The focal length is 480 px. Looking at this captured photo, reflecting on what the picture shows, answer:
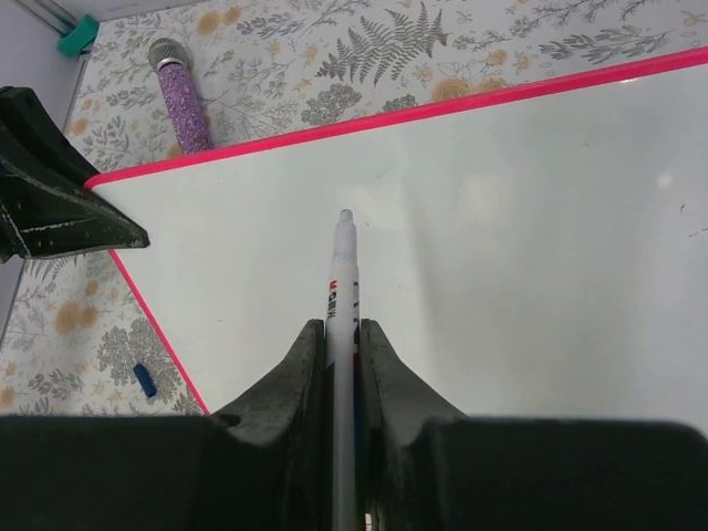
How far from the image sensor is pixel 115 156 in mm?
676

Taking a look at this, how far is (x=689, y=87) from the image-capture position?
196 mm

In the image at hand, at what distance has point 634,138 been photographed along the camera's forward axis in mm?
210

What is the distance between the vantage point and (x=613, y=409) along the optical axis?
0.943ft

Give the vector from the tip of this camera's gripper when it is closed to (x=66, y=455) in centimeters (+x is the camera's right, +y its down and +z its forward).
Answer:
(-1.5, -0.8, -11.9)

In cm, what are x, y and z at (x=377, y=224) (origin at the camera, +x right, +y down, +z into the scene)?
(1.3, -2.3, 27.1)

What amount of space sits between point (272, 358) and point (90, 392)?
14.23 inches

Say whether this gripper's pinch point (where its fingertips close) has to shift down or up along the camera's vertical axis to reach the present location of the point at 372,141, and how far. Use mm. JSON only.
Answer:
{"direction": "up", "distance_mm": 83}

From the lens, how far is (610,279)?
0.246m

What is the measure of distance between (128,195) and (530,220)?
250mm

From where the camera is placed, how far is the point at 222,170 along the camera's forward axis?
28.0 centimetres

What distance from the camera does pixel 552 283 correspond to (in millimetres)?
258

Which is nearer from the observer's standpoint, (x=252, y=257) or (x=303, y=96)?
(x=252, y=257)

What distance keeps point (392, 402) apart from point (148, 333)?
55.7 cm

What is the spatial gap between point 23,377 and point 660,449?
2.560 ft

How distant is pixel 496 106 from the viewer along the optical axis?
0.217 m

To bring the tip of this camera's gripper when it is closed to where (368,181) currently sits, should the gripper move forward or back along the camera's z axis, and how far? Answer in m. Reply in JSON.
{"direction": "forward", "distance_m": 0.109}

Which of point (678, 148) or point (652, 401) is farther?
point (652, 401)

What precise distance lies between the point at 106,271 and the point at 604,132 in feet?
1.987

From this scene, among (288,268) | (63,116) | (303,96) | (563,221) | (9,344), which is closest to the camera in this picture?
(563,221)

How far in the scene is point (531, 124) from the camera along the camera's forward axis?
0.218m

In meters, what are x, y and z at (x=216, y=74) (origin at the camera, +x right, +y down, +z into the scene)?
(-0.185, -0.256, 0.638)

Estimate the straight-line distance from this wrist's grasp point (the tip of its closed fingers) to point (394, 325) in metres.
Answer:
0.162

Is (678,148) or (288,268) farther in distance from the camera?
(288,268)

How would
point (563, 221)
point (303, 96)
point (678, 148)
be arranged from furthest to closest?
point (303, 96) > point (563, 221) > point (678, 148)

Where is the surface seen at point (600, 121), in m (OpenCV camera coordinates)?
(0.107, -0.063, 0.210)
